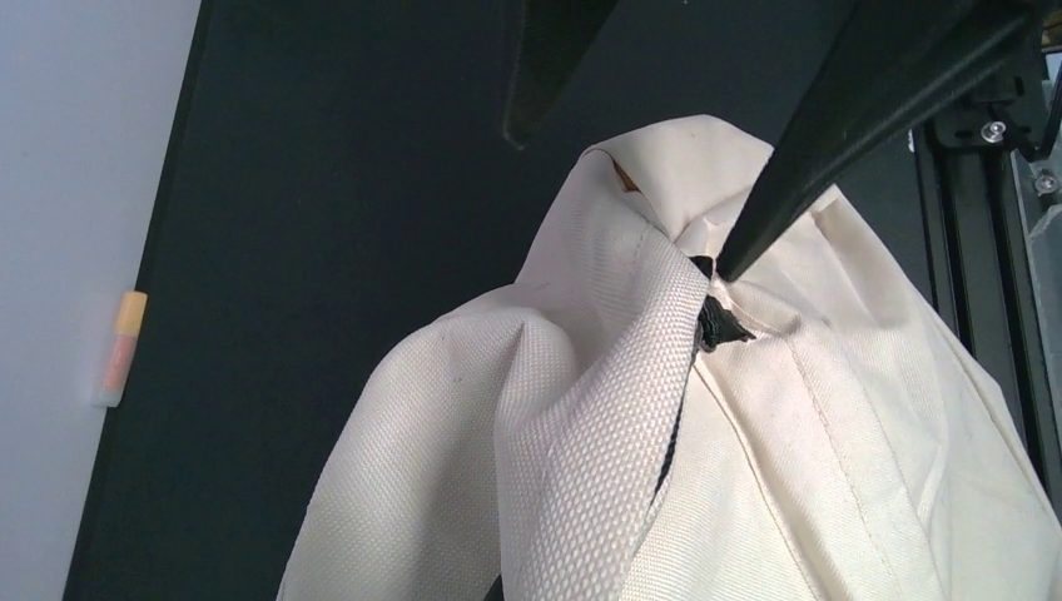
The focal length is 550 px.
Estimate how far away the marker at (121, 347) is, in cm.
54.1
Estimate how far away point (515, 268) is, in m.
0.462
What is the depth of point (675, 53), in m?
0.472
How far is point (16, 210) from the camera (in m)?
0.473
